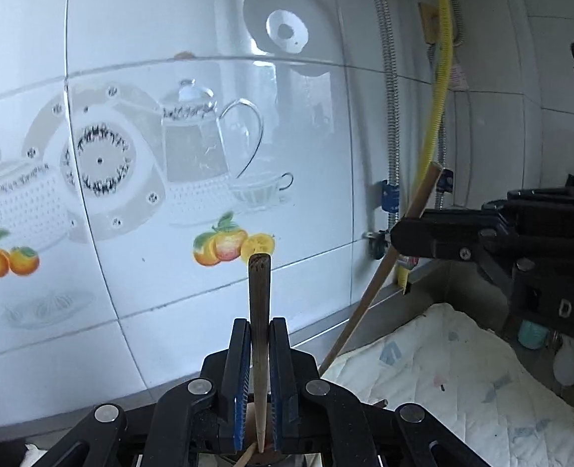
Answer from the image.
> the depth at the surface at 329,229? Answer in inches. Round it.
16 in
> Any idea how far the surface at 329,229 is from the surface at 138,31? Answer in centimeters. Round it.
33 cm
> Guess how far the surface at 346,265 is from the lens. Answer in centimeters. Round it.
45 cm
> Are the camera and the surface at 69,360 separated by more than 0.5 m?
no
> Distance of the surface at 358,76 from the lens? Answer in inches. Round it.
15 in
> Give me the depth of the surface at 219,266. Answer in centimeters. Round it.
34 cm
